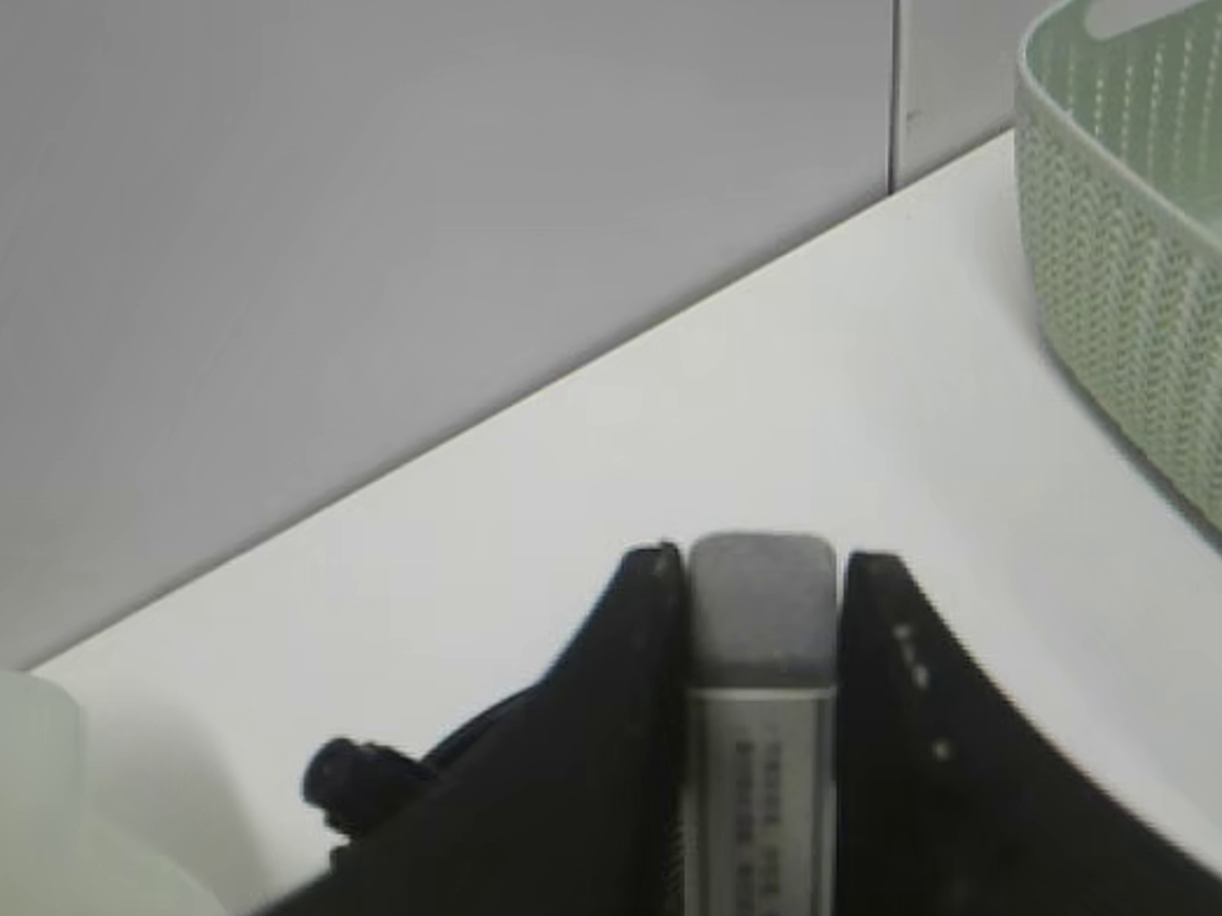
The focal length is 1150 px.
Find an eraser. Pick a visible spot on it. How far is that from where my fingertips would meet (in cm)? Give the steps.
Where the fingertips would meet: pixel (762, 666), depth ≈ 12.0 cm
Eraser: pixel (760, 709), depth ≈ 10.5 cm
Forward = object depth - fingertip depth = 10.5 - 12.0 = -1.5 cm
Right of the fingertips ≈ -0.1 cm
Down from the fingertips ≈ -0.1 cm
Distance = sqrt(forward^2 + right^2 + down^2) = sqrt((-1.5)^2 + (-0.1)^2 + (-0.1)^2) = 1.5 cm
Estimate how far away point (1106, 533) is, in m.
0.288
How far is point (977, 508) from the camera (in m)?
0.296
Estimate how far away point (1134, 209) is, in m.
0.246
